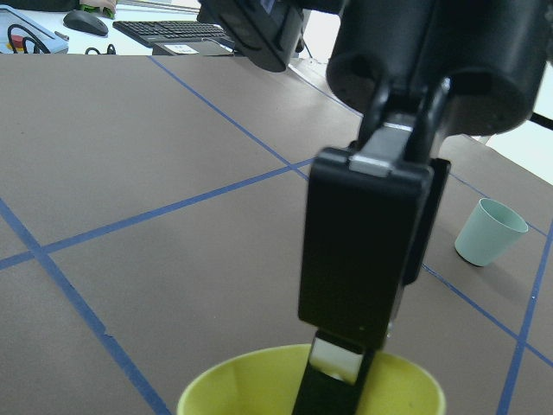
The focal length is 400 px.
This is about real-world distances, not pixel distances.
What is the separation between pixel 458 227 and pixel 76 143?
1.994 feet

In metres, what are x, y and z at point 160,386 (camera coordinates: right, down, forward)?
(-0.088, 0.134, 0.304)

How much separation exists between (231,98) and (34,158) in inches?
16.10

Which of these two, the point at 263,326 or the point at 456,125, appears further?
the point at 263,326

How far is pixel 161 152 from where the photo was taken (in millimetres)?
552

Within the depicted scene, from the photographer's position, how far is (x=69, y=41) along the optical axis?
0.939 m

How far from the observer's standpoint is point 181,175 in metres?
0.527

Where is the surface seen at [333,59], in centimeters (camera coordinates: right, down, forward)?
(2.1, -5.6, 15.0)

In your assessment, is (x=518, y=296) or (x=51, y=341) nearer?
(x=51, y=341)

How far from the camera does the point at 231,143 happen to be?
25.21 inches

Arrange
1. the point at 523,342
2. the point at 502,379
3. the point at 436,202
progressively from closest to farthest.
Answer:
the point at 436,202, the point at 502,379, the point at 523,342

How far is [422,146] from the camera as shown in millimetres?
125

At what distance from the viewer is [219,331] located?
14.21 inches

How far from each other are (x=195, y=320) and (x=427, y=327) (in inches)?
10.67

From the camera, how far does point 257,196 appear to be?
55.1 centimetres

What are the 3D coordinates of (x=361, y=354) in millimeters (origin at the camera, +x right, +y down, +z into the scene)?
(31, 53, 148)

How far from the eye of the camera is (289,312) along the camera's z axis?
0.408 meters

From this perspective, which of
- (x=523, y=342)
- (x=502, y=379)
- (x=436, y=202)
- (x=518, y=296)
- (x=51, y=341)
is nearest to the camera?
(x=436, y=202)

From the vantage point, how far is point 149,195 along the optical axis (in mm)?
472

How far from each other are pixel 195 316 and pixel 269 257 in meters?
0.125

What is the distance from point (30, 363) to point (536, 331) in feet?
1.914

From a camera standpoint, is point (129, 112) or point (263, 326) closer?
point (263, 326)

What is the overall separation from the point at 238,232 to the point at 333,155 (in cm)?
36.7
